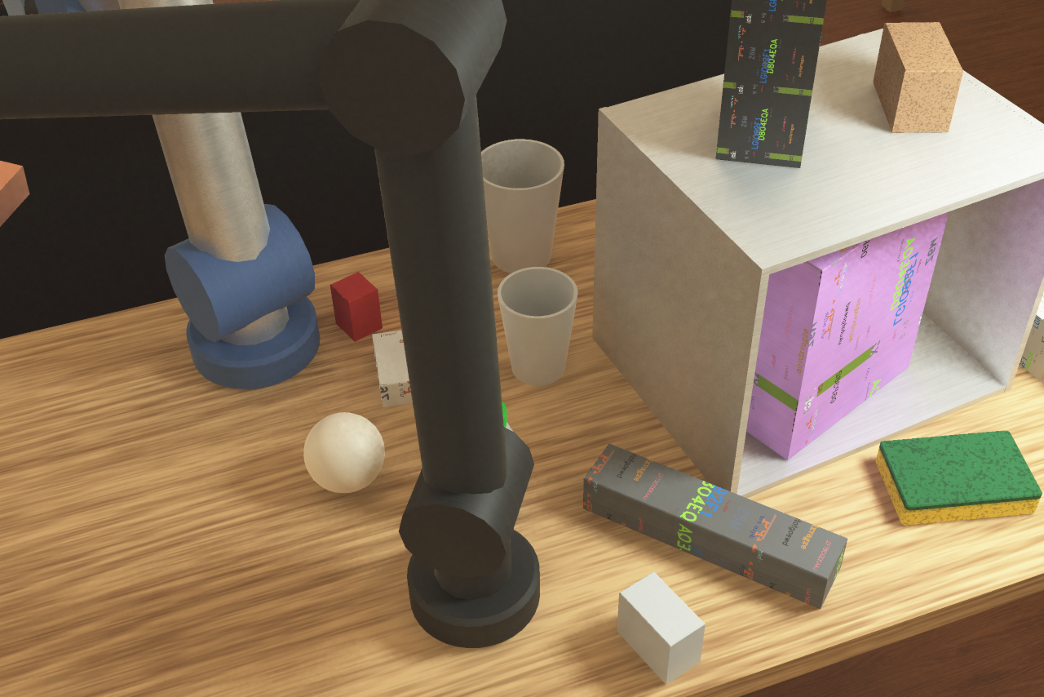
Prompt: What's the range from the camera to the ball near <344, 452>?
Response: 101.2 centimeters

Prompt: Relative to the camera, is the cup near <521, 209> nearer than the sponge near <957, 477>? Return a boolean.
Response: false

Prompt: How far into the scene is the box near <714, 525>, counting from the camera?
Response: 97.5 centimeters

Prompt: Find the distance between the spot at pixel <223, 549> and the camera.
Response: 101.4 centimeters

Prompt: what depth is the spot at pixel <422, 392> at
Response: 79.6 centimeters

Prompt: Need depth of the spot at pixel <1038, 352> from the camera.
Response: 112.8 centimeters

